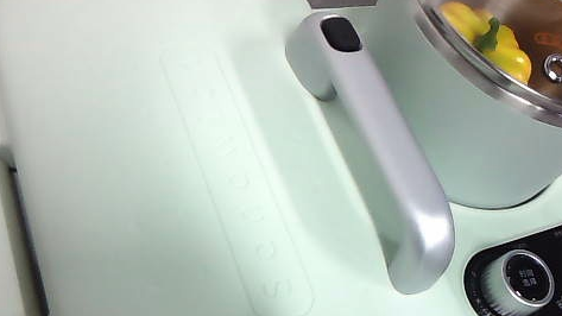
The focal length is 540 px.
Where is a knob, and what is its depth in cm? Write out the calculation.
Position in the image: (516, 282)
Endpoints: (487, 302), (547, 265)
Size in the image = √((547 − 487)² + (302 − 265)²) = 70 px
True size ≈ 3.9 cm
Depth = focal length × true size / size in the image = 540 × 3.9 / 70 = 30.1 cm
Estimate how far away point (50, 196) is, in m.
0.217
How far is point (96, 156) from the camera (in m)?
0.229
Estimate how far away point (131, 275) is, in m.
0.211
